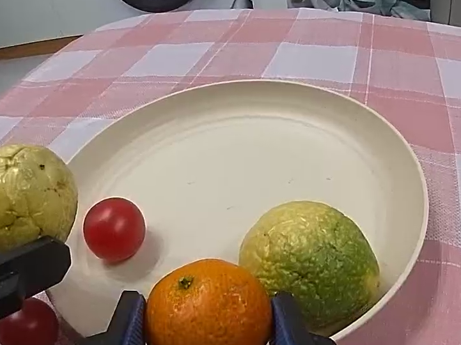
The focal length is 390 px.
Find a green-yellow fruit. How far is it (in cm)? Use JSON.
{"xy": [307, 250], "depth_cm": 12.6}
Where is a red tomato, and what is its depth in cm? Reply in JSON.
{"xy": [115, 224], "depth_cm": 18.3}
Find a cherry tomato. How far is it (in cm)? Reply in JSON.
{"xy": [29, 331], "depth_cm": 15.4}
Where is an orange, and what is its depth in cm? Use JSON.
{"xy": [207, 314], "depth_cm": 10.5}
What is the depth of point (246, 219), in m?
0.20
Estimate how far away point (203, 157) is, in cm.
24.1
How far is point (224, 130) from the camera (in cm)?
25.5
